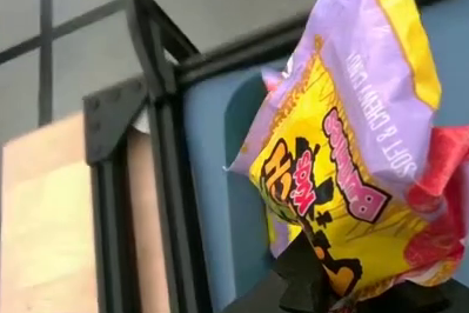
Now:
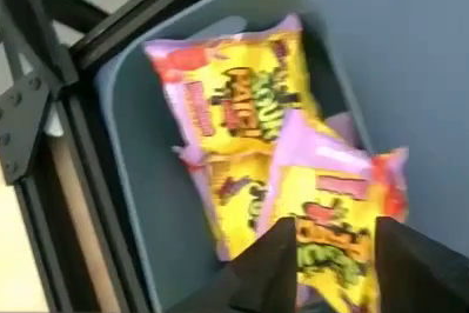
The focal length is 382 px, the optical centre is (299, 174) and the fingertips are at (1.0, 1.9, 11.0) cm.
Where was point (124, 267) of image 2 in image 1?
[180, 253]
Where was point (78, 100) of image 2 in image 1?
[170, 108]
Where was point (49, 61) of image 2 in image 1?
[157, 72]
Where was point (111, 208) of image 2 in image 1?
[179, 202]
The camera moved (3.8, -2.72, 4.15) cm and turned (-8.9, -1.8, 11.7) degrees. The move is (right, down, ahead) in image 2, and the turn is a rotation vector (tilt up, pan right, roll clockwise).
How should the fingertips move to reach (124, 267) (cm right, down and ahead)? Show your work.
In image 1: (180, 253)
Lens distortion: small
Corrected for the turn = (180, 253) rotated by (8.9, 1.8, -11.7) degrees = (208, 213)
Shift in x = 208 - 124 = 84 px
Pixels from centre = 208 - 299 = -91 px
Depth = (focal length × move right - pixels from centre × move ahead) / shift = (382 × 3.8 - (-91) × 4.15) / 84 = (1451.6 - (-377.65)) / 84 = 1829.25 / 84 = 21.8 cm
Right of the camera = (x - centre x) × depth / focal length = (124 - 299) × 21.8 / 382 = -10.0 cm
Down from the camera = (y - centre y) × depth / focal length = (267 - 174) × 21.8 / 382 = 5.3 cm
Offset = (right, down, depth) - fingertips = (-10.0, 5.3, 21.8) - (1.0, 1.9, 11.0) = (-11.0, 3.4, 10.8) cm
Would closing now pinch that exact spot? no
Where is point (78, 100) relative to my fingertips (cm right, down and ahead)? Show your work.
In image 1: (170, 108)
Lens distortion: small
Corrected for the turn = (170, 108) rotated by (8.9, 1.8, -11.7) degrees = (162, 74)
Shift in x = 162 - 78 = 84 px
Pixels from centre = 162 - 299 = -137 px
Depth = (focal length × move right - pixels from centre × move ahead) / shift = (382 × 3.8 - (-137) × 4.15) / 84 = (1451.6 - (-568.55)) / 84 = 2020.15 / 84 = 24.0 cm
Right of the camera = (x - centre x) × depth / focal length = (78 - 299) × 24.0 / 382 = -13.9 cm
Down from the camera = (y - centre y) × depth / focal length = (100 - 174) × 24.0 / 382 = -4.6 cm
Offset = (right, down, depth) - fingertips = (-13.9, -4.6, 24.0) - (1.0, 1.9, 11.0) = (-14.9, -6.5, 13.0) cm
Would closing now pinch that exact spot? no
